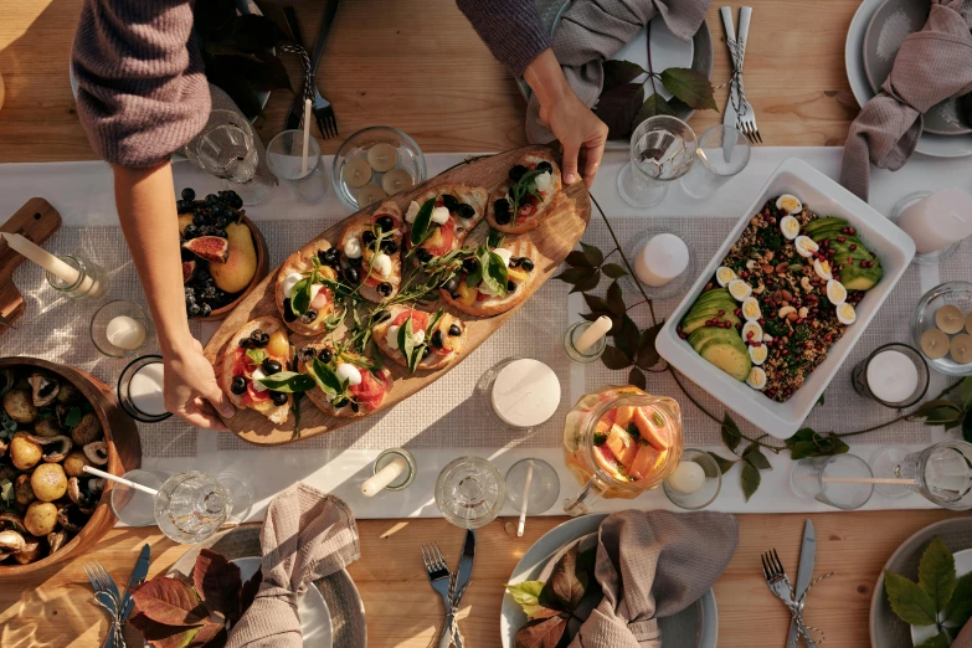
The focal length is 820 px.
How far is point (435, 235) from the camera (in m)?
0.97
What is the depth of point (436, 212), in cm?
96.7
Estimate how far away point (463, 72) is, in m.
1.11
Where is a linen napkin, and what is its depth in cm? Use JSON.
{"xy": [296, 562], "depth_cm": 96.6}
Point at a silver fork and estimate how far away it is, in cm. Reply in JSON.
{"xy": [441, 589], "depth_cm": 102.8}
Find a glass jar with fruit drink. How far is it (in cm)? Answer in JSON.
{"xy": [621, 445], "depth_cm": 96.2}
